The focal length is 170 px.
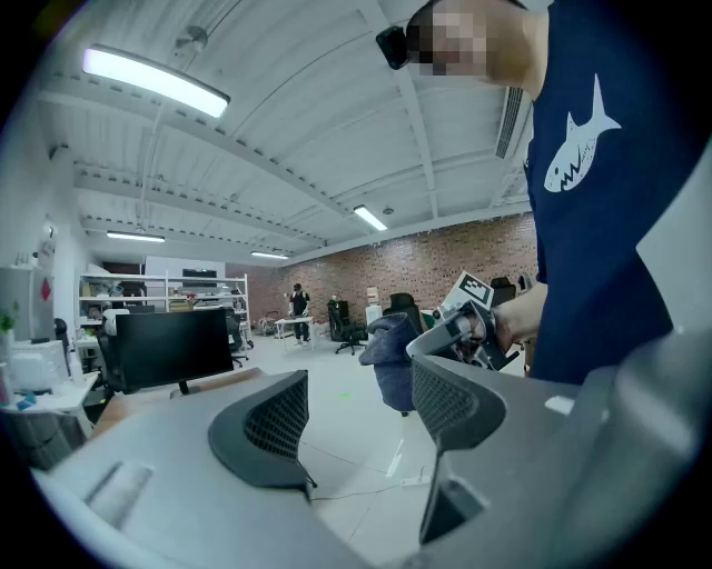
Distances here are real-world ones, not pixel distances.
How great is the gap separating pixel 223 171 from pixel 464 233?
4525 millimetres

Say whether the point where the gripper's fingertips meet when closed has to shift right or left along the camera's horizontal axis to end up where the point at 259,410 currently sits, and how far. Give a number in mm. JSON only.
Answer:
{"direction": "left", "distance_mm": 45}

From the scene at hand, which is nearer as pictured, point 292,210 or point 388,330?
point 388,330

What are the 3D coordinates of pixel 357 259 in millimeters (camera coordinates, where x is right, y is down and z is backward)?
(-4, -559, -4544)

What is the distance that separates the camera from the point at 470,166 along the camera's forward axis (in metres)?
1.95

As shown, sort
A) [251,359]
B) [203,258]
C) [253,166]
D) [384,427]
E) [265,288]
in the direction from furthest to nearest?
[265,288], [203,258], [251,359], [253,166], [384,427]

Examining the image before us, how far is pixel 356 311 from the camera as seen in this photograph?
4.43 metres

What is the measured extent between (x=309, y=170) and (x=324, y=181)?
0.32 m

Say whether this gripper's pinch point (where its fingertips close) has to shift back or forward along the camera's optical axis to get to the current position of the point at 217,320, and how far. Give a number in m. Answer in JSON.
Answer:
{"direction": "forward", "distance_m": 0.650}

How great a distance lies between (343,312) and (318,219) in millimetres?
2422

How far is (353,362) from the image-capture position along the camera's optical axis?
2.79 meters

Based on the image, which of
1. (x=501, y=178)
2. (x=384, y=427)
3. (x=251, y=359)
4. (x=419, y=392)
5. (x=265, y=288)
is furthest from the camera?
(x=265, y=288)

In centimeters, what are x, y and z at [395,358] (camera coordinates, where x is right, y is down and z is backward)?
(4.6, 9.6, -18.9)

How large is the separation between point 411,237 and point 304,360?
3640 millimetres

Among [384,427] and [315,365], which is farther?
[315,365]

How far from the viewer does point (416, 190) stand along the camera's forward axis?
2.70 metres

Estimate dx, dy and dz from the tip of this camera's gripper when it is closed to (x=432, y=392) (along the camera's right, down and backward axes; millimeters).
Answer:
(31, 6, 36)

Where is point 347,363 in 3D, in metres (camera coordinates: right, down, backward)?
(-0.180, 1.496, -2.767)

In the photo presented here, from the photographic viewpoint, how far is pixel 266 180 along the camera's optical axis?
2.04m

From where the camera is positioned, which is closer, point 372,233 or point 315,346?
point 315,346

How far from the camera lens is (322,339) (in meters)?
4.42

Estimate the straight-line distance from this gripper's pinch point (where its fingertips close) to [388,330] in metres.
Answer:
0.10

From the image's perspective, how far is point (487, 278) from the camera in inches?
119.17

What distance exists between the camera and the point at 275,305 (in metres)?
5.50

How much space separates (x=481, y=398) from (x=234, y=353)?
454.2cm

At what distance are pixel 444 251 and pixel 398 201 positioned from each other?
1.53 m

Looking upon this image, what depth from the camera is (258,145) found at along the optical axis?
141.7 centimetres
